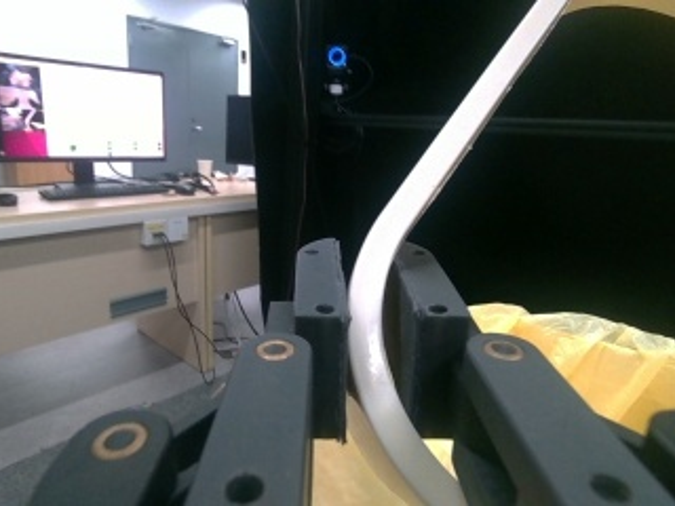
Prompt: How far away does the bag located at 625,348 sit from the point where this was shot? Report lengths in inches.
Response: About 10.4 inches

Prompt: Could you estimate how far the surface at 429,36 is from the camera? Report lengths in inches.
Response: About 53.5 inches

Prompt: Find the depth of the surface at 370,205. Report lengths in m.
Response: About 1.612 meters

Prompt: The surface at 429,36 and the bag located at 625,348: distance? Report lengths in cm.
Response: About 130.0 centimeters

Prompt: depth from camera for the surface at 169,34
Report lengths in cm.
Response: About 437.5 centimeters

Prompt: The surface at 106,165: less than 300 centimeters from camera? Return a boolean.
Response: True

